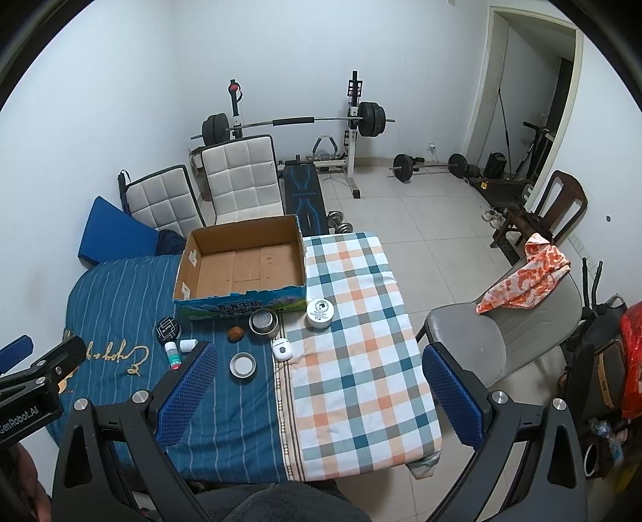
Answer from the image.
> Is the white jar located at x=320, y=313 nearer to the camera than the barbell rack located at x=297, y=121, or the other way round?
The white jar.
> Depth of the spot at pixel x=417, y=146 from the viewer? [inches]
~90.1 inches.
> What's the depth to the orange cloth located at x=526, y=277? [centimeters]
~70.7 centimeters.
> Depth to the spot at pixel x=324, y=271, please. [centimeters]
~70.5 centimeters.
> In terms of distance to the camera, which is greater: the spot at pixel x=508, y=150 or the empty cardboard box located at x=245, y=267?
The spot at pixel x=508, y=150.
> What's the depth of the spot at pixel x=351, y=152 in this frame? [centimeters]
~205.0 centimeters.
